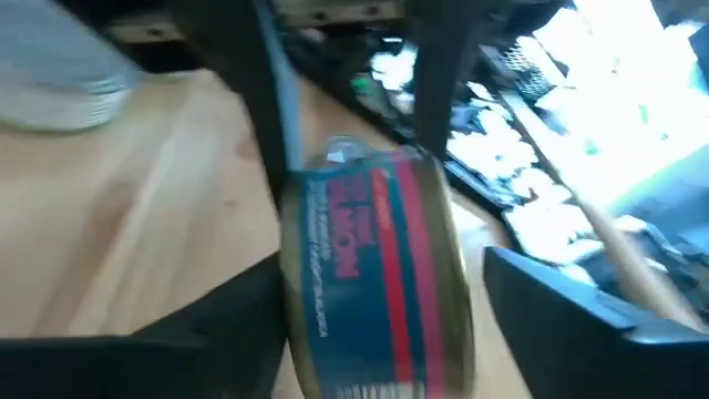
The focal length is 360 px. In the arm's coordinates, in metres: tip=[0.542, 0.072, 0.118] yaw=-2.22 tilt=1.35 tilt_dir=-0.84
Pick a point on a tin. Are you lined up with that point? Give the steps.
Tin: at (371, 261)
Where the gripper would land if lowered vertically: (218, 391)
Offset right in the image: about -0.019 m (measured in the arm's xy plane; from this camera angle, the point appears right of the landing spot)
Offset up in the image: about -0.018 m (measured in the arm's xy plane; from this camera angle, the point appears above the landing spot)
Image right, in the arm's axes = (cos(yaw), sin(yaw)) = (cos(-2.22), sin(-2.22)) = (-0.605, -0.797)
Image up, in the arm's axes = (-sin(yaw), cos(yaw)) = (0.797, -0.605)
Move = offset right * image right + offset up * image up = -0.019 * (-0.605, -0.797) + (-0.018) * (0.797, -0.605) = (-0.003, 0.026) m
Target = tip + move = (0.542, 0.072) + (-0.003, 0.026) = (0.539, 0.098) m
Distance to move = sqrt((-0.003)^2 + 0.026^2) = 0.026 m
Lined up (within 0.02 m)? 0.026 >= 0.02, so no
